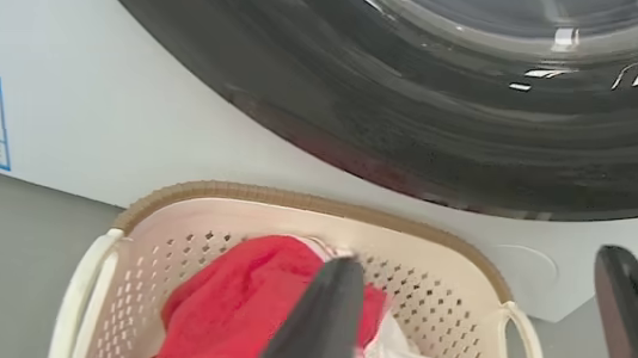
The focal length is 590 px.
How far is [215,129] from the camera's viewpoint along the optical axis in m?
0.425

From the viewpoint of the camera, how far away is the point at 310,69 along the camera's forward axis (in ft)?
1.081

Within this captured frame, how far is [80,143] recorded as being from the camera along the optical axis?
1.490ft

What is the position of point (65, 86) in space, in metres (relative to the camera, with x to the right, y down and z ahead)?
(-0.150, -0.057, 0.412)

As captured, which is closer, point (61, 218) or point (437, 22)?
point (437, 22)

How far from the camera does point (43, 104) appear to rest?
1.401ft

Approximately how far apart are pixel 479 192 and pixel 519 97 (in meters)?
0.066

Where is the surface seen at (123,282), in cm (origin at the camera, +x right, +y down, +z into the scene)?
(-11.2, 6.2, 39.6)

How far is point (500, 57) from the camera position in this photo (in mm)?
323

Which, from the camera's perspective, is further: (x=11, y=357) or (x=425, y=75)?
(x=11, y=357)

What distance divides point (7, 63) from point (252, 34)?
168 millimetres

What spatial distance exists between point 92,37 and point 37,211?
19.2 cm

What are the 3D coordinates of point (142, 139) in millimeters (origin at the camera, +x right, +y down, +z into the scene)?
(-114, -27, 444)

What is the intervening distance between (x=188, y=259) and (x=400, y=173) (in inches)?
6.26

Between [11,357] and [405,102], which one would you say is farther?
[11,357]

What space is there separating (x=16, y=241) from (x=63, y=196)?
0.048m

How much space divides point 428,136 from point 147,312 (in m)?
0.207

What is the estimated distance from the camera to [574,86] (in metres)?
0.315

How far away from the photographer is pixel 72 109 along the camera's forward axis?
427 mm

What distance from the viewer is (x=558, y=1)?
0.319m

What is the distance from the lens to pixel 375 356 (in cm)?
35.8
